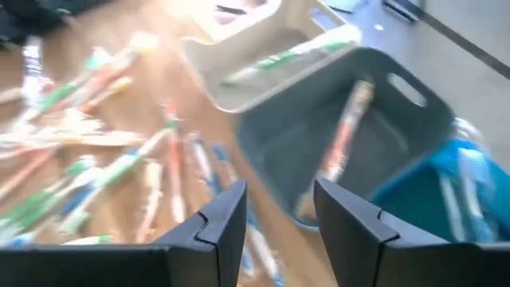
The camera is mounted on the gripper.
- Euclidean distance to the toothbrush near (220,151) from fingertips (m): 0.235
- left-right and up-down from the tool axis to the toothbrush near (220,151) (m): left by 0.063 and down by 0.073
